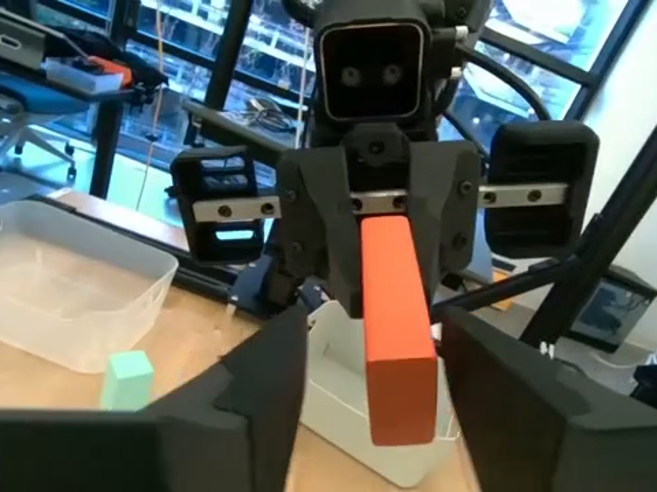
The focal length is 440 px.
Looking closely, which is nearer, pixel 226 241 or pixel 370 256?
pixel 370 256

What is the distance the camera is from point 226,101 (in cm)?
111.6

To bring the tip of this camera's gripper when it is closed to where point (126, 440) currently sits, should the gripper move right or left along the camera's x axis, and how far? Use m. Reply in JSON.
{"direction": "left", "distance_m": 0.028}

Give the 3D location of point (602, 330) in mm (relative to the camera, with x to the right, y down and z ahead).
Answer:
(1961, 602, 3101)

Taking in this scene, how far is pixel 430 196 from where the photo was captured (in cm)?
18.0

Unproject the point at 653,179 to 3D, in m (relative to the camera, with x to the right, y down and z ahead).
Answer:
(0.386, -0.079, 0.514)

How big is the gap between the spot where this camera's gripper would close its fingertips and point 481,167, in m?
0.114

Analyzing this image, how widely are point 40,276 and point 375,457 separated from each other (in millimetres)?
435

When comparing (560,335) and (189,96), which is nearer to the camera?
(560,335)

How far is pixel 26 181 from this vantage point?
8.500 feet

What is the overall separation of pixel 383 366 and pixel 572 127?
0.155 m

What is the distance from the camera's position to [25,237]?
53.3 centimetres

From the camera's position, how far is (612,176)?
2.751 metres

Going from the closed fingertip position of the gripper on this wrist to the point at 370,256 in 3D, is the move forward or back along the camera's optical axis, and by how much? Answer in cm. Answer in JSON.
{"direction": "forward", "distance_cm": 2.3}

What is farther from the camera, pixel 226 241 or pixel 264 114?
pixel 264 114

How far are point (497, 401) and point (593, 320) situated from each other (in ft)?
11.779

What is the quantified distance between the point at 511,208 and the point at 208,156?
0.481 ft

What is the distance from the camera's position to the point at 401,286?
0.118 metres

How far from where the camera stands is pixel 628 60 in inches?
110.72

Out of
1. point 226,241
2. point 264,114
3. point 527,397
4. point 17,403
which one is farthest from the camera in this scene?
point 264,114

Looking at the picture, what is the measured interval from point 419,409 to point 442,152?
125 millimetres

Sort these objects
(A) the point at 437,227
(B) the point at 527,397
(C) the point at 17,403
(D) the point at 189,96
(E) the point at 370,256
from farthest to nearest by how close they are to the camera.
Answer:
(D) the point at 189,96 > (C) the point at 17,403 > (A) the point at 437,227 > (E) the point at 370,256 > (B) the point at 527,397

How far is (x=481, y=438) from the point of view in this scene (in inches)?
3.19

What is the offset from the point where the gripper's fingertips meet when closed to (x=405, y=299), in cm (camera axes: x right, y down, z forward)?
(0.8, -0.6, 0.3)

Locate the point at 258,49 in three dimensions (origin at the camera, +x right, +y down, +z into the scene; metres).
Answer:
(-0.480, -1.338, 3.022)

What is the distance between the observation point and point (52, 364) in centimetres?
42.5

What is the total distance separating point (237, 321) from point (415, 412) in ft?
1.683
